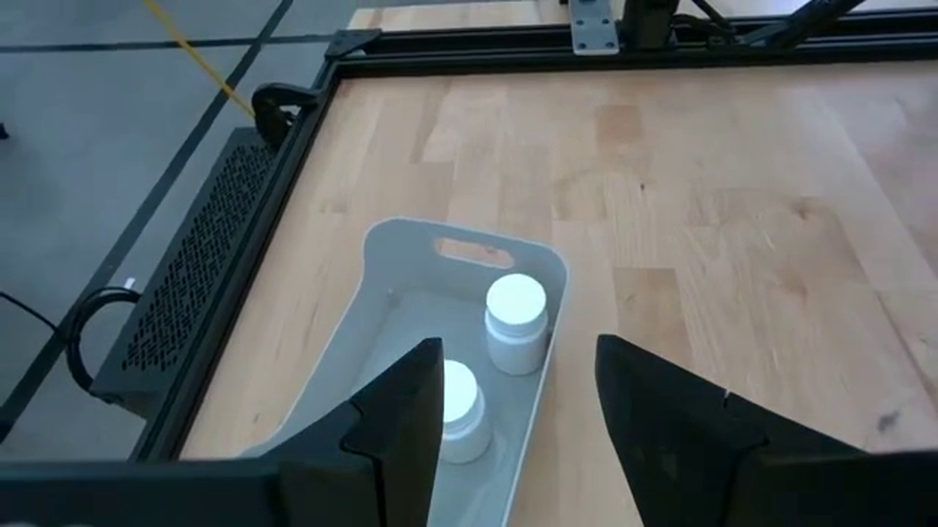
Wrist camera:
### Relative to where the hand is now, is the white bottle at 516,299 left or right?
Right

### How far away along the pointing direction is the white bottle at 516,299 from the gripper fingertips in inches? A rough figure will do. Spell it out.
Six inches

